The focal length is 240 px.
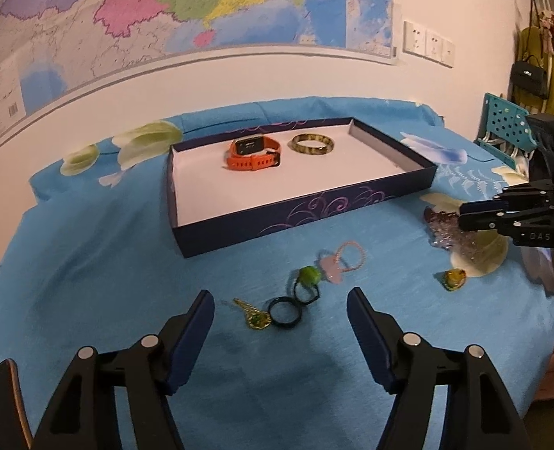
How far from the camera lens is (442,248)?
183 mm

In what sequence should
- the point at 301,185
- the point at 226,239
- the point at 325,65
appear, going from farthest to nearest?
the point at 325,65
the point at 301,185
the point at 226,239

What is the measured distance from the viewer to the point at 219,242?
0.607 ft

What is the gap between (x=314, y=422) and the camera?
93mm

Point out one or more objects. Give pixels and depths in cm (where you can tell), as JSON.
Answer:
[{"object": "mottled bangle", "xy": [312, 144]}, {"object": "small yellow charm", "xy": [453, 279], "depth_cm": 14.8}, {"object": "teal chair", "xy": [506, 125]}, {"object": "dark blue tray", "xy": [308, 217], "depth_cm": 20.6}, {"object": "green-stone ring", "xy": [308, 279]}, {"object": "gold pendant", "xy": [253, 317], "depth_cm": 14.1}]

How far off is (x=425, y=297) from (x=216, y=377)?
15.2 centimetres

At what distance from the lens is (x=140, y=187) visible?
260 mm

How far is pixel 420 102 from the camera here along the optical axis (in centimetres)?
51.8

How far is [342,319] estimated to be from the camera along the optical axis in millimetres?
142

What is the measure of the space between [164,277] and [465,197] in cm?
35.2

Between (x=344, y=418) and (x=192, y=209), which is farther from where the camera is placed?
(x=192, y=209)

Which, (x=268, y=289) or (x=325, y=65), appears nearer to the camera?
(x=268, y=289)

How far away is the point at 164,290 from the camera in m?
0.157

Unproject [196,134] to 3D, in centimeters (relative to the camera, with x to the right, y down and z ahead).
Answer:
(-13.6, -15.2, 36.9)

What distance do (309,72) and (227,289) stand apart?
42.1 cm

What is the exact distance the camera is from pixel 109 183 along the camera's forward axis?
0.911 ft

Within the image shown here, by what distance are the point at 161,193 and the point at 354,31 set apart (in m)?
0.474

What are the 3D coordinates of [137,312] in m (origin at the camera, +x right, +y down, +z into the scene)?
(-0.099, 0.061, 0.141)
